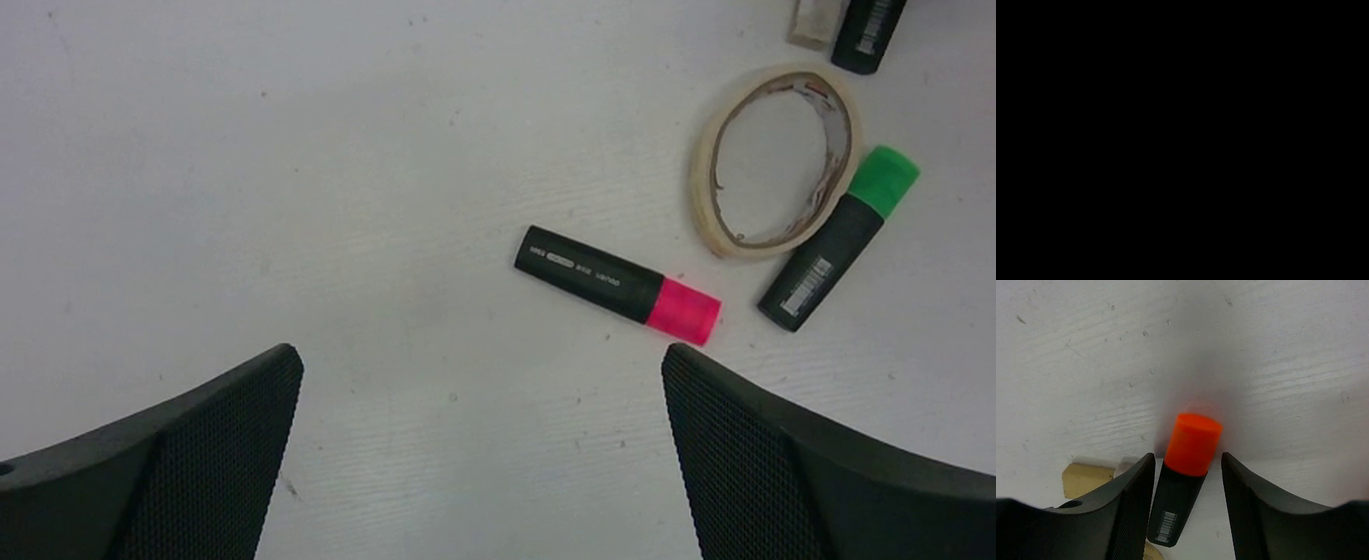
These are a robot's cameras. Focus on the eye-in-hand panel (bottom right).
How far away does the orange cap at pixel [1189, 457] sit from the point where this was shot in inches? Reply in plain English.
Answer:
The camera is separated from the orange cap at pixel [1189, 457] by 5.2 in.
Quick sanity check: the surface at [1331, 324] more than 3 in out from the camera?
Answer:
yes
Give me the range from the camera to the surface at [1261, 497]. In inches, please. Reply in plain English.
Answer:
The range from the camera to the surface at [1261, 497] is 3.0 in.
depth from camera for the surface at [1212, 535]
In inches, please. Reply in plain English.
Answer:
The z-distance from the camera to the surface at [1212, 535] is 7.1 in.
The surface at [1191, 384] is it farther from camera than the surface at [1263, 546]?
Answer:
yes
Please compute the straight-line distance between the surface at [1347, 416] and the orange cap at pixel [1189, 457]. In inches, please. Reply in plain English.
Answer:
The estimated distance from the orange cap at pixel [1189, 457] to the surface at [1347, 416] is 3.6 in.
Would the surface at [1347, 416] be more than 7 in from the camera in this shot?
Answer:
no
